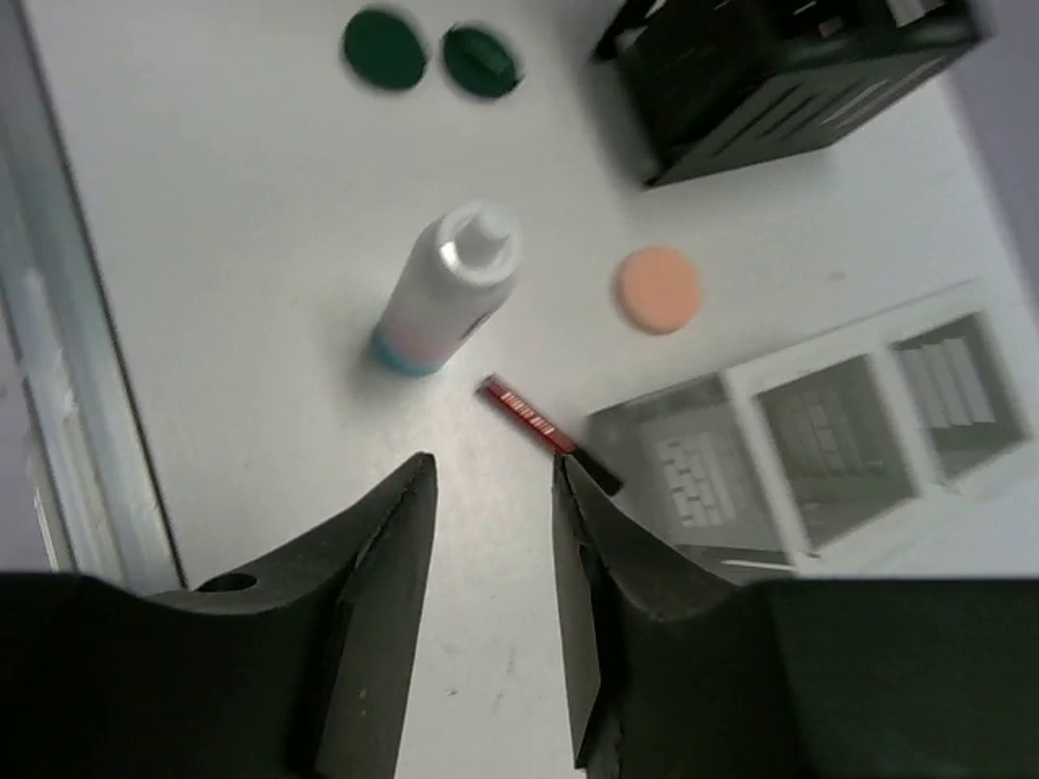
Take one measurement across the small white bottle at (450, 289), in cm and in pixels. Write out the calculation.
Actual size ≈ 4.1 cm
Edge pixels: (404, 266), (492, 311)
Apparent size = √((492 − 404)² + (311 − 266)²) = 99 px
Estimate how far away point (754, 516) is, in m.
0.285
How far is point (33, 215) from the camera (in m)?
0.313
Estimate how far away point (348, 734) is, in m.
0.076
